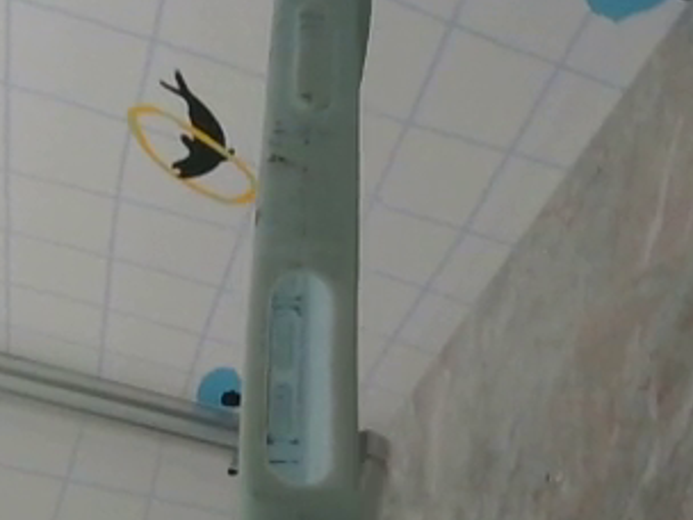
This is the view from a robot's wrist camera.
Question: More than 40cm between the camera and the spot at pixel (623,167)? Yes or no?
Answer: yes

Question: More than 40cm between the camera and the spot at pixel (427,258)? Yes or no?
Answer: yes

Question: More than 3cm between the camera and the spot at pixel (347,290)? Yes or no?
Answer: yes

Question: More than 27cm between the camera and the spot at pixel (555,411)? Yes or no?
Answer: yes

